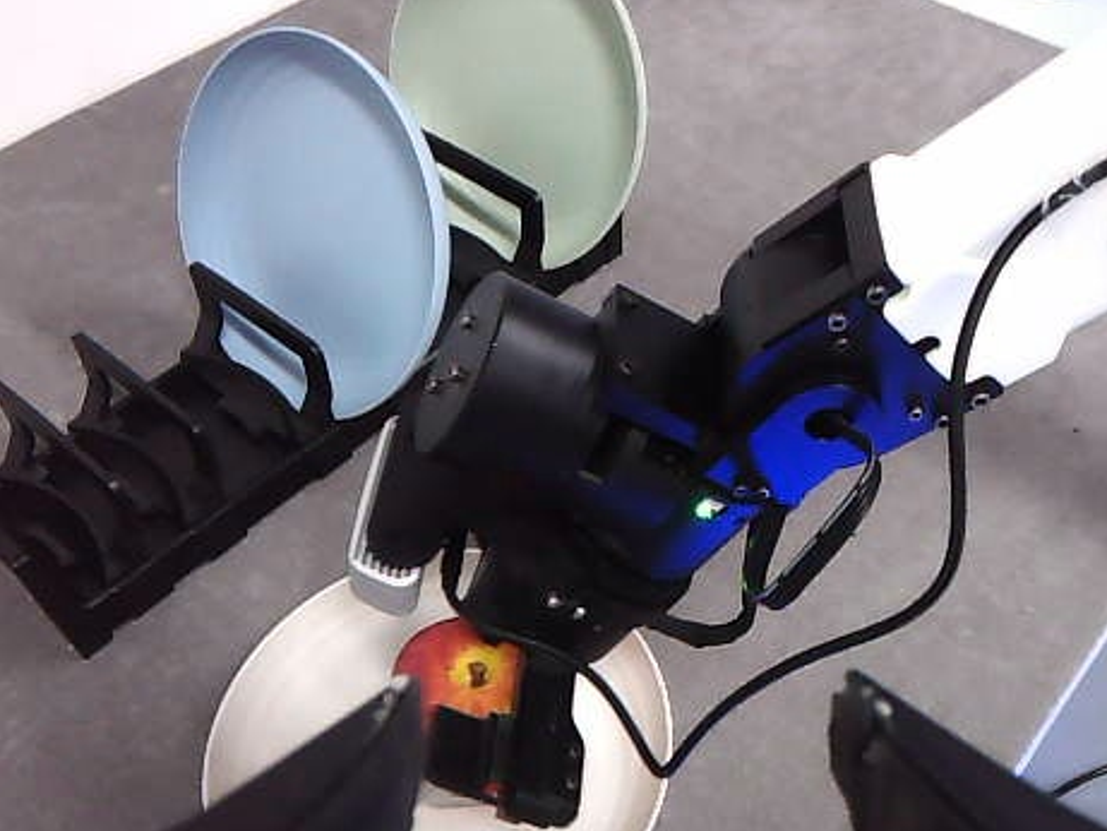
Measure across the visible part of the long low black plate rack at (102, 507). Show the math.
Physical size: about 13.0 cm
Edges: (80, 335), (236, 539)
Size in pixels = sqrt((236 - 80)^2 + (539 - 335)^2) = 257 px
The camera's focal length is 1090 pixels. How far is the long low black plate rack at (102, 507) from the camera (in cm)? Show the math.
Distance = focal length * physical size / size in pixels = 1090 * 13.0 / 257 = 55.1 cm
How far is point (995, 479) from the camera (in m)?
0.611
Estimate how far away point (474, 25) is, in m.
0.664
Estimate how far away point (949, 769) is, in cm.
10.4
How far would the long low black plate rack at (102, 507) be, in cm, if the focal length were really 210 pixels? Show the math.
Distance = focal length * physical size / size in pixels = 210 * 13.0 / 257 = 10.6 cm
